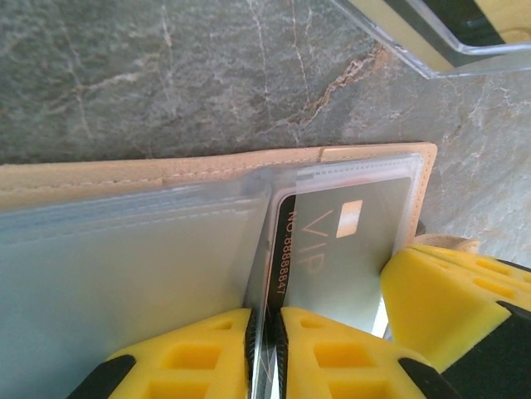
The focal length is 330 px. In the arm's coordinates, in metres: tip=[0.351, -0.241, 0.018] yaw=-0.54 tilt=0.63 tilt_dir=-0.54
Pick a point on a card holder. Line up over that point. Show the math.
Card holder: pixel (207, 170)
Where the gripper would land: (265, 321)
Gap right in the picture ≈ -0.013 m
Gap up in the picture ≈ 0.049 m
Picture right, in the arm's axes = (cos(yaw), sin(yaw)) = (cos(-0.54), sin(-0.54)) = (0.858, -0.514)
Picture up, in the arm's axes = (-sin(yaw), cos(yaw)) = (0.514, 0.858)
Move = gap right · picture right + gap up · picture up = -0.013 · (0.858, -0.514) + 0.049 · (0.514, 0.858) = (0.014, 0.049) m
Target = tip + move = (0.351, -0.241) + (0.014, 0.049) = (0.365, -0.192) m
Distance to move = √(0.014² + 0.049²) = 0.051 m
Already lined up (within 0.02 m)? 0.051 ≥ 0.02, so no
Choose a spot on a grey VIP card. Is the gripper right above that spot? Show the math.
Grey VIP card: pixel (340, 249)
Where the gripper would land: (265, 321)
Gap right in the picture ≈ 0.026 m
Gap up in the picture ≈ 0.015 m
Picture right, in the arm's axes = (cos(yaw), sin(yaw)) = (cos(-0.54), sin(-0.54)) = (0.858, -0.514)
Picture up, in the arm's axes = (-sin(yaw), cos(yaw)) = (0.514, 0.858)
Move = gap right · picture right + gap up · picture up = 0.026 · (0.858, -0.514) + 0.015 · (0.514, 0.858) = (0.030, 0.000) m
Target = tip + move = (0.351, -0.241) + (0.030, 0.000) = (0.381, -0.241) m
Distance to move = √(0.030² + 0.000²) = 0.030 m
Lined up (within 0.02 m)? 0.030 ≥ 0.02, so no
